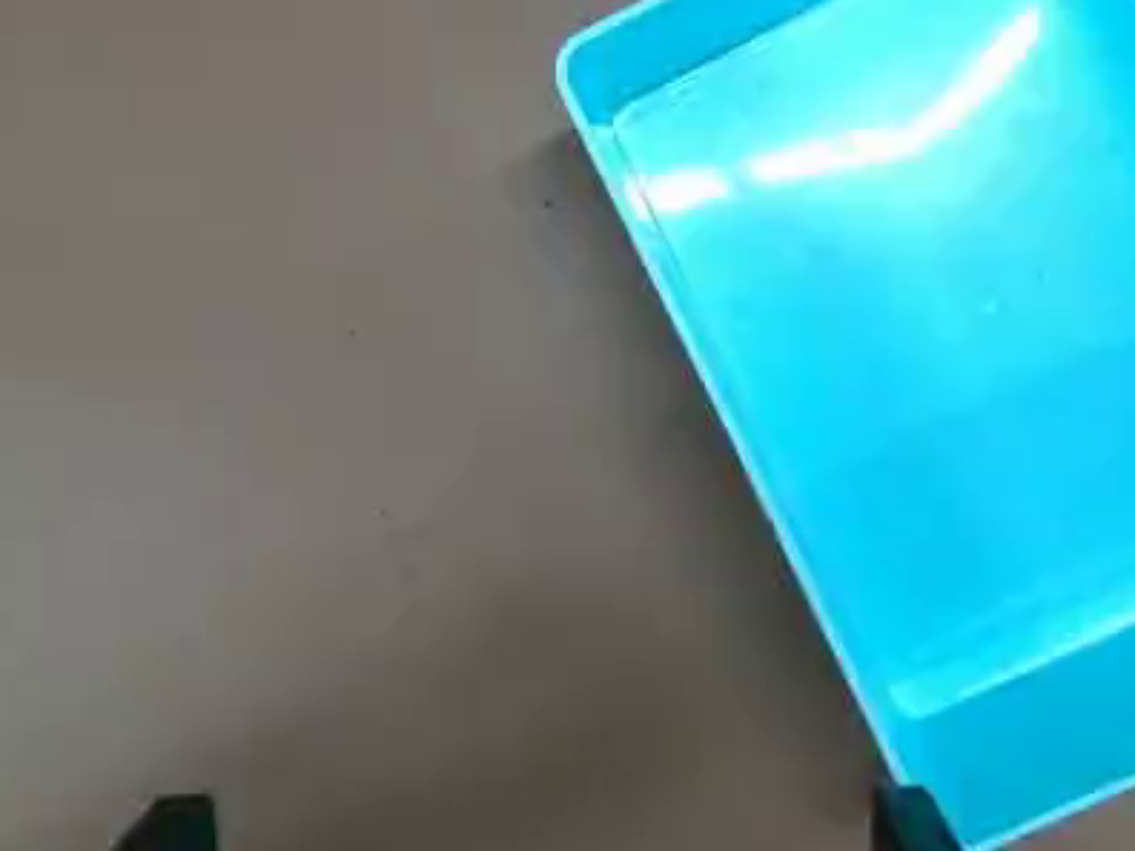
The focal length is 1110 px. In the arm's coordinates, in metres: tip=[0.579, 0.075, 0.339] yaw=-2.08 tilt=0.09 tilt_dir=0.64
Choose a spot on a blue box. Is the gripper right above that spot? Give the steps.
Blue box: pixel (1044, 408)
Spot straight below the gripper: (662, 472)
Error right in the picture ≈ 0.164 m
Error up in the picture ≈ 0.027 m
Picture right, in the arm's axes = (cos(yaw), sin(yaw)) = (cos(-2.08), sin(-2.08)) = (-0.487, -0.873)
Picture up, in the arm's axes = (-sin(yaw), cos(yaw)) = (0.873, -0.487)
Move = error right * picture right + error up * picture up = 0.164 * (-0.487, -0.873) + 0.027 * (0.873, -0.487) = (-0.056, -0.156) m
Goal = tip + move = (0.579, 0.075) + (-0.056, -0.156) = (0.523, -0.081) m
Distance to move = sqrt((-0.056)^2 + (-0.156)^2) = 0.166 m
Lined up (within 0.02 m)? 0.166 >= 0.02, so no
